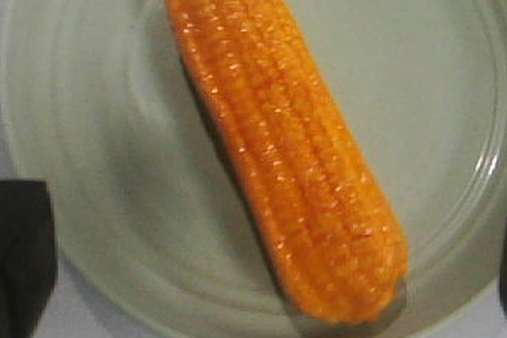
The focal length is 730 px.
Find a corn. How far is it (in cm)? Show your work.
Position in the image: (331, 231)
Edge pixels: (229, 155), (334, 102)
Span in the image = √((334 - 229)² + (155 - 102)²) = 118 px
True span ≈ 3.7 cm
Depth = focal length · true span / span in the image = 730 · 3.7 / 118 = 22.9 cm
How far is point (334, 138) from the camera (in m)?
0.23
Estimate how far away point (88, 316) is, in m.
0.24
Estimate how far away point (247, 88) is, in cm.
22.8
